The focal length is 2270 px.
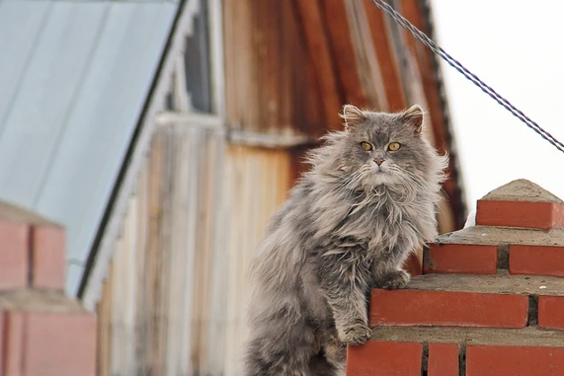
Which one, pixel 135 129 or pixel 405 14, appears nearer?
pixel 135 129

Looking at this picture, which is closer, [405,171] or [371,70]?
[405,171]

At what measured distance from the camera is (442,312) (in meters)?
6.67

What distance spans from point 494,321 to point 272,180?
1116 centimetres

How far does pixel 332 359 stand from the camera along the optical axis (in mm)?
7684

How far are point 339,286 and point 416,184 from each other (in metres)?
0.81

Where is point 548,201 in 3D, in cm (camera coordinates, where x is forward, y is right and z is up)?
(715, 84, -4)

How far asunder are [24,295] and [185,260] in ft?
40.0

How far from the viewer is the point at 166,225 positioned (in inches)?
593

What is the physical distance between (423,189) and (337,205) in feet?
1.51

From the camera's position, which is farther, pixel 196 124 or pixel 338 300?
pixel 196 124

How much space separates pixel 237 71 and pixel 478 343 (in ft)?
35.2

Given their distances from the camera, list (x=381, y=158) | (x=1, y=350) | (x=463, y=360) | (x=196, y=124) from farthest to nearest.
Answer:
1. (x=196, y=124)
2. (x=381, y=158)
3. (x=463, y=360)
4. (x=1, y=350)

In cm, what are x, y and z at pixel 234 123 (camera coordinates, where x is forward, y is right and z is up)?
(1701, -36, 48)

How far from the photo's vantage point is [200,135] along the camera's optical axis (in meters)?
16.1

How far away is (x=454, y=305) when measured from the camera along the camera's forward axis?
6.67 metres

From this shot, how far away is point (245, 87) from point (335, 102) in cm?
154

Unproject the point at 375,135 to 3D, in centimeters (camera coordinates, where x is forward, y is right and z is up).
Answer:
(813, 34, 19)

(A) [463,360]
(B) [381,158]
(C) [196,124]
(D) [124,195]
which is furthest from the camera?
(C) [196,124]

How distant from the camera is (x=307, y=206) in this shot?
790 cm

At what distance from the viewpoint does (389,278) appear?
23.2 ft

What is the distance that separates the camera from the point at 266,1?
17.8 metres

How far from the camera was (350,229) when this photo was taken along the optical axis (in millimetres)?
7511
